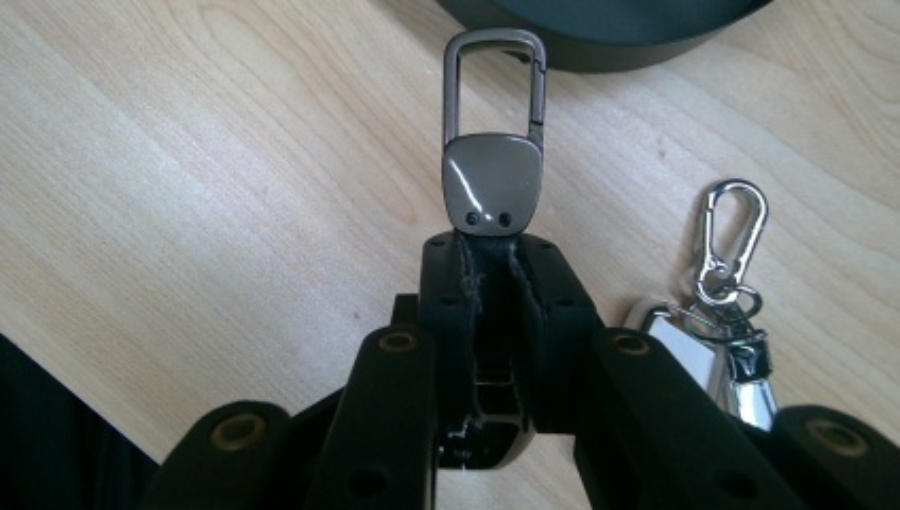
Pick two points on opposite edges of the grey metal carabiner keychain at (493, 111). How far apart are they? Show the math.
Actual size ≈ 4.5 cm
Endpoints: (491, 235), (495, 29)
Size in pixels = √((495 − 491)² + (235 − 29)²) = 206 px
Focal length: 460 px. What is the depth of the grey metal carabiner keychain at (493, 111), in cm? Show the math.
Distance from the camera = focal length × actual size / size in pixels = 460 × 4.5 / 206 = 10.0 cm
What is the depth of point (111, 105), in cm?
16.1
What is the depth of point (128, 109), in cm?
16.2
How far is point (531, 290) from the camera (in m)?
0.088
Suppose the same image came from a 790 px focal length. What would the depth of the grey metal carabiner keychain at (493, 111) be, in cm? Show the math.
Distance from the camera = focal length × actual size / size in pixels = 790 × 4.5 / 206 = 17.3 cm
